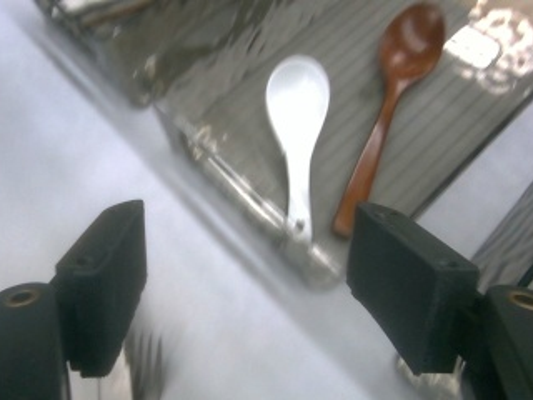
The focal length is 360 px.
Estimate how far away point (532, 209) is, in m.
0.199
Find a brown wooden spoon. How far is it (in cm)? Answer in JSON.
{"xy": [395, 75], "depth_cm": 24.5}
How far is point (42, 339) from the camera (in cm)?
5.6
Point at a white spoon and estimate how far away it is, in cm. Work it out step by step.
Position in the image: (295, 107)
Endpoints: (297, 55), (297, 240)
Apparent span = 240 - 55 = 185 px
Real span ≈ 12.6 cm
Depth = focal length * real span / apparent span = 360 * 12.6 / 185 = 24.5 cm
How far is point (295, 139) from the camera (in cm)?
24.0
